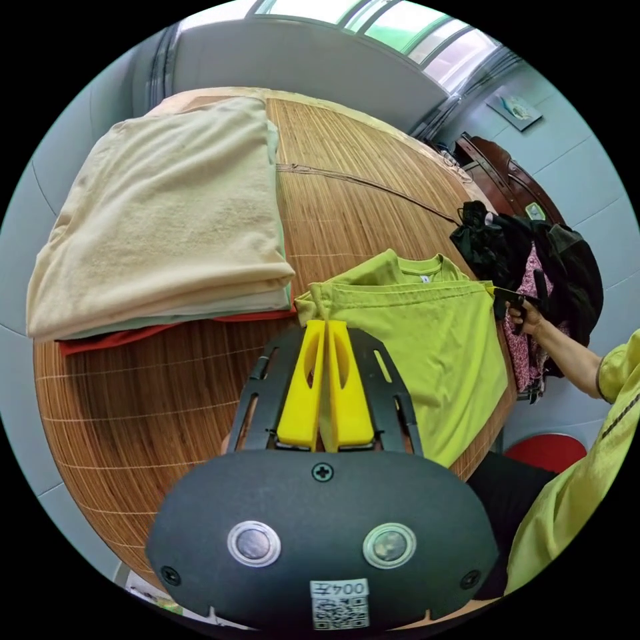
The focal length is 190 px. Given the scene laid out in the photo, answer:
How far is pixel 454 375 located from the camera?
33.6 centimetres

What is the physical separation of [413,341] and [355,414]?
0.272 m

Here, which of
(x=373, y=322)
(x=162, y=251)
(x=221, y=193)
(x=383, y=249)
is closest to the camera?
(x=162, y=251)

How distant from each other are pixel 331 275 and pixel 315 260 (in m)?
0.032

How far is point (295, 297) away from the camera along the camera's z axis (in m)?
0.242

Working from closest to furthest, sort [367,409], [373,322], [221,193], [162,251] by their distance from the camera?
[367,409] < [162,251] < [221,193] < [373,322]

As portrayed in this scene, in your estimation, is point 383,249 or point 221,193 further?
point 383,249

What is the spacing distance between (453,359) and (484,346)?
18.4 cm

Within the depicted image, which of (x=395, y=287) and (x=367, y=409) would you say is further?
(x=395, y=287)

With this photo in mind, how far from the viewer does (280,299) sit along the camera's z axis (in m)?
0.196

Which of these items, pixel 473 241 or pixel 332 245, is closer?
pixel 332 245

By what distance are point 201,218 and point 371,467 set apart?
226mm

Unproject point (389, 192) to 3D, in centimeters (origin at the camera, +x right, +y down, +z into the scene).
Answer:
(17.9, -35.9, 41.0)

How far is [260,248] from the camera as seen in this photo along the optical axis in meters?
0.179

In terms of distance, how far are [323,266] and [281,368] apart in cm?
21.7

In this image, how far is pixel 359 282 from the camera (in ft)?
0.897

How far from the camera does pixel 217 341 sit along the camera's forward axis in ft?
0.654

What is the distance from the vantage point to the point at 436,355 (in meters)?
0.322

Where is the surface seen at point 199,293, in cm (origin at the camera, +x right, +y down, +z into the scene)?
(-10.8, -2.9, 14.3)

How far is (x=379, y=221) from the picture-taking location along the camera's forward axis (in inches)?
13.97

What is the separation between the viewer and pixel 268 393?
7.5cm

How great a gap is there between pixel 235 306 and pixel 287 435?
0.146 m

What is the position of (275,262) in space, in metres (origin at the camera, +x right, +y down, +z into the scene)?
(-0.049, -0.066, 0.183)
